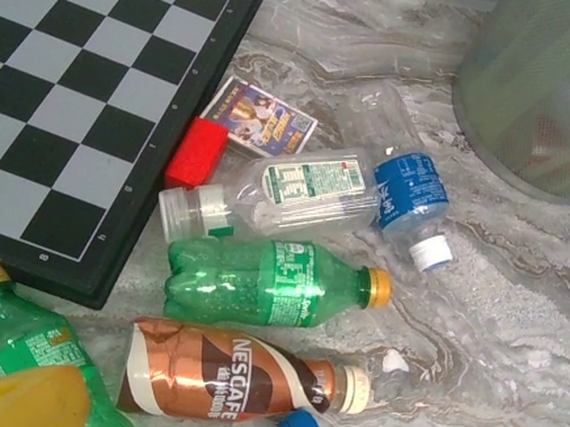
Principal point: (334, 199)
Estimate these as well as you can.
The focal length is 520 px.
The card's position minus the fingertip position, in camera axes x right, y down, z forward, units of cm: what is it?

[-6.1, -10.5, 35.7]

